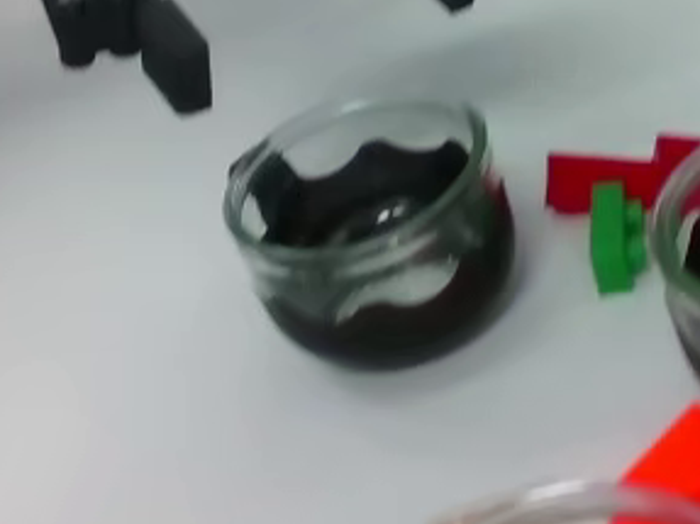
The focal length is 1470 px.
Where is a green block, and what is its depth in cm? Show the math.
Location: (618, 249)
Endpoints: (619, 184), (619, 291)
Apparent size = 291 - 184 = 107 px
Actual size ≈ 3.0 cm
Depth = focal length · actual size / apparent size = 1470 · 3.0 / 107 = 41.2 cm
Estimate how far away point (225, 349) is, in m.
0.437
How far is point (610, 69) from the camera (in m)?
0.498
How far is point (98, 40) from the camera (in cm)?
36.3
